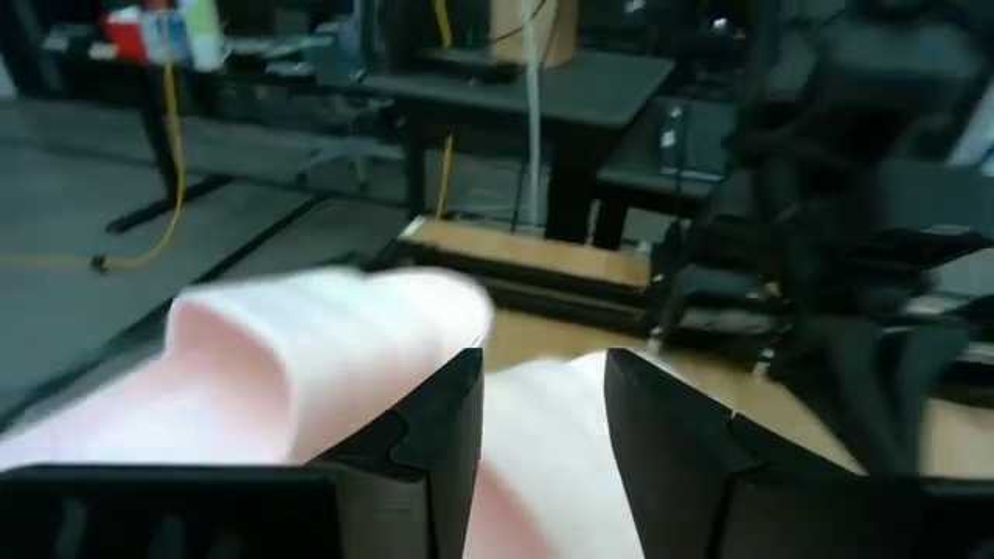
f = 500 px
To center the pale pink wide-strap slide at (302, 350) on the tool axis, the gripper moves 3.2 in left and 1.1 in down.
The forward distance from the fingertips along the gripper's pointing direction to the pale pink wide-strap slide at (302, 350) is 2.5 in.
